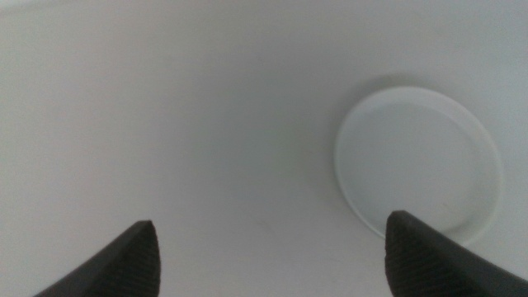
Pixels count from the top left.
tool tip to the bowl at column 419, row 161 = 0.39 m.
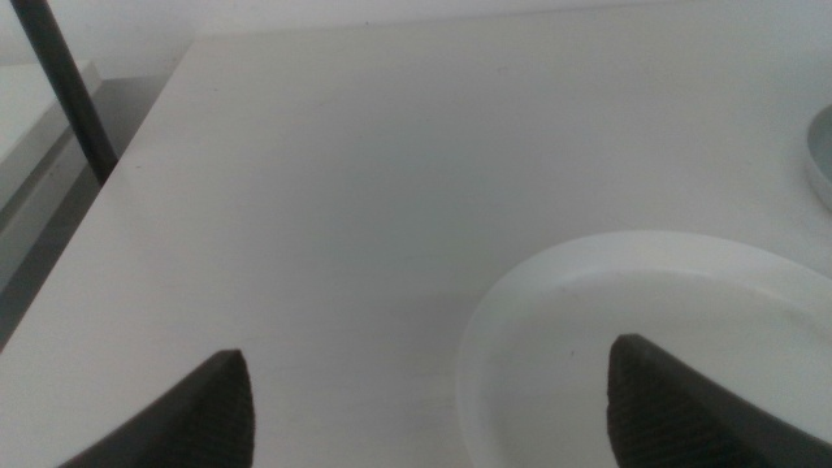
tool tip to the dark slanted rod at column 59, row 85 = 0.36 m.
